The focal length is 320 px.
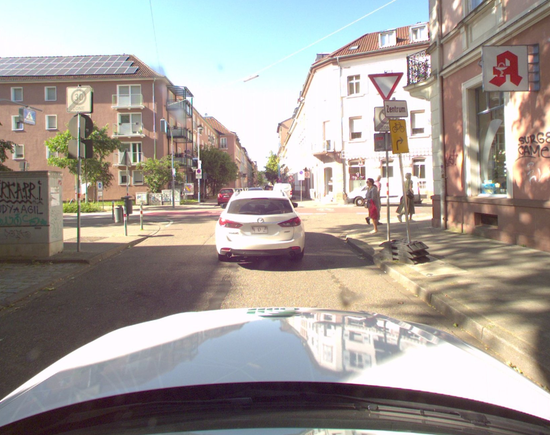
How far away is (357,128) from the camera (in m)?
26.8

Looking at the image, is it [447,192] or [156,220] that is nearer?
[447,192]

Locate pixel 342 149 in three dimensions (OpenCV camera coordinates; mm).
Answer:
(5748, -5746, 27213)

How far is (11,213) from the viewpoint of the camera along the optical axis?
7.04 m

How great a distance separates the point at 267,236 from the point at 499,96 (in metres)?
5.91

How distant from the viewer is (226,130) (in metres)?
66.9

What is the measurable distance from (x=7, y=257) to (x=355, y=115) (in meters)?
25.1

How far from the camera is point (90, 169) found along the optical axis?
2303cm

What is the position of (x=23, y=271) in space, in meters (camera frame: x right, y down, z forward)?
(-4.81, 1.00, 6.22)

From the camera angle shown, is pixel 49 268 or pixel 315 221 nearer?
pixel 49 268

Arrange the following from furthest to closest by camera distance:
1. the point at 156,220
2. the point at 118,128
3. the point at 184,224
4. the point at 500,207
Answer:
the point at 118,128 → the point at 156,220 → the point at 184,224 → the point at 500,207

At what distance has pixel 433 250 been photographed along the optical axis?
667 cm

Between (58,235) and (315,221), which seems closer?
(58,235)

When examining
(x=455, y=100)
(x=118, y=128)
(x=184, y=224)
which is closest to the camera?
(x=455, y=100)

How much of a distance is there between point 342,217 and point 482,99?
7.85 m

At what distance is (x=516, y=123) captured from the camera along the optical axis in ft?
20.7

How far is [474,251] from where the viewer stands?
6.29m

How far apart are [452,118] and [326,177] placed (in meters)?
20.7

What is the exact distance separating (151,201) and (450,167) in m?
24.5

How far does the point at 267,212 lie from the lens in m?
5.96

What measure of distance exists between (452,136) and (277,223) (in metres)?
5.72

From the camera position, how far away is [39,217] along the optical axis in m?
7.07

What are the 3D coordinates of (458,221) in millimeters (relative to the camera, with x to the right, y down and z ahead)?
(4706, 76, 8466)
